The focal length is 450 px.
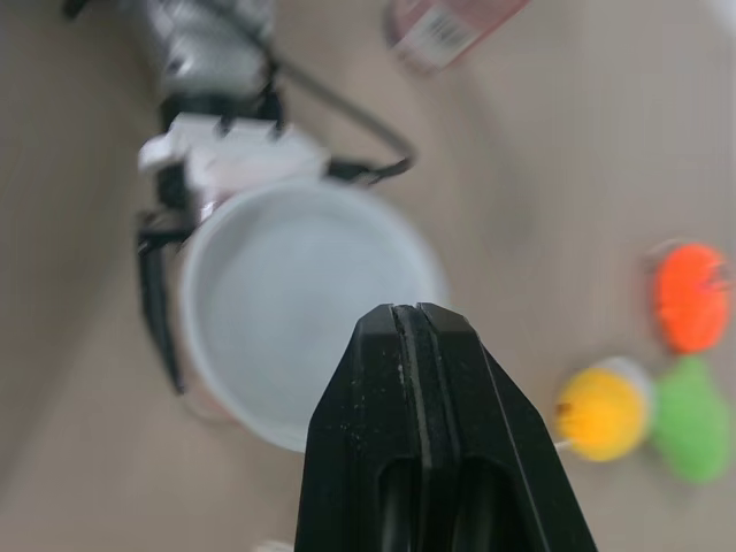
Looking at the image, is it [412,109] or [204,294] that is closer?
[204,294]

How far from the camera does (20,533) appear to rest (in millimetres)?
182

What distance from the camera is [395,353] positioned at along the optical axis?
71 mm

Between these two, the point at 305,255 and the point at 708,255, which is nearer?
the point at 305,255

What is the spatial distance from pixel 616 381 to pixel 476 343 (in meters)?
0.319

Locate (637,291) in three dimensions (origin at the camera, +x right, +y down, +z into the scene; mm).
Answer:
(254, 14, 425)

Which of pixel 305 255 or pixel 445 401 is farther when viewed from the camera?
pixel 305 255

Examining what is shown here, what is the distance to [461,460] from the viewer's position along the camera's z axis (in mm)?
58

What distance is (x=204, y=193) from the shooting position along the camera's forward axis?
17.3 cm

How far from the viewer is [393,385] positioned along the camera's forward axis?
0.215 ft

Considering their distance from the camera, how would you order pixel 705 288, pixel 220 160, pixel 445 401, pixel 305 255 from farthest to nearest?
pixel 705 288, pixel 220 160, pixel 305 255, pixel 445 401

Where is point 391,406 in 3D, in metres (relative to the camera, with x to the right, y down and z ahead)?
(0.003, 0.018, 0.062)

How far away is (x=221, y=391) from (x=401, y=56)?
291mm

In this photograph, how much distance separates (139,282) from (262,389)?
0.453 feet

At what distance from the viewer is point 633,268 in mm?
428

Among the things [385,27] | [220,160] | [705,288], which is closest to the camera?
[220,160]

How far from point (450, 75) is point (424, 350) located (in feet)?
1.056

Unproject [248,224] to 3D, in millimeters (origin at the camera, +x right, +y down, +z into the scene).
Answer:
(-30, -13, 111)

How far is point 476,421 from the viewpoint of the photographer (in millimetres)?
61

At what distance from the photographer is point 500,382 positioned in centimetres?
6.8

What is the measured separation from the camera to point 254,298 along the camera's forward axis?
113 millimetres

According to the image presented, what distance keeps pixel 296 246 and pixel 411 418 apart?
6.6cm

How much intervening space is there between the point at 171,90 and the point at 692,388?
455 mm
